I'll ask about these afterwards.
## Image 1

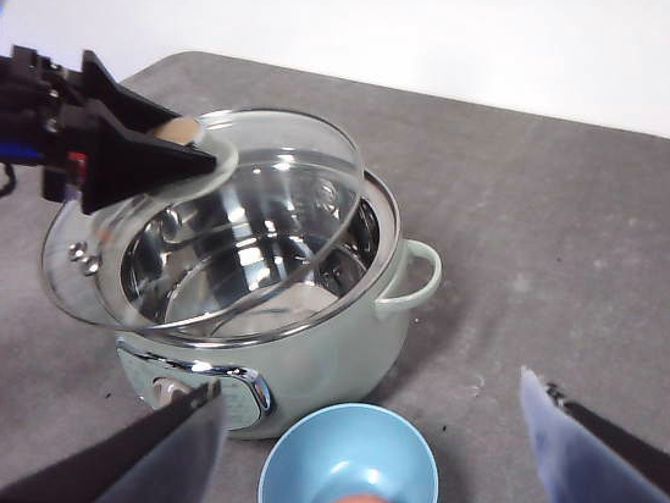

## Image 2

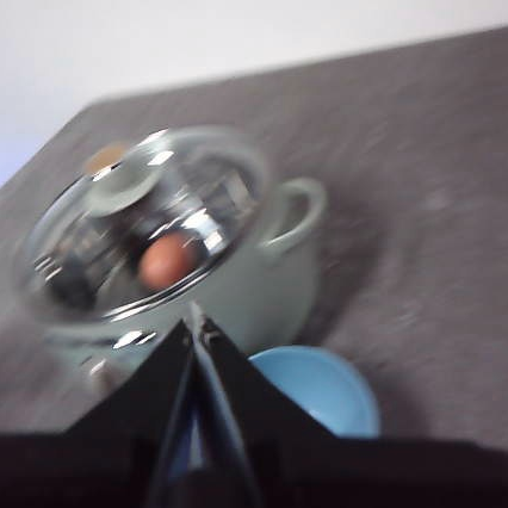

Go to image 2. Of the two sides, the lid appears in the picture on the left.
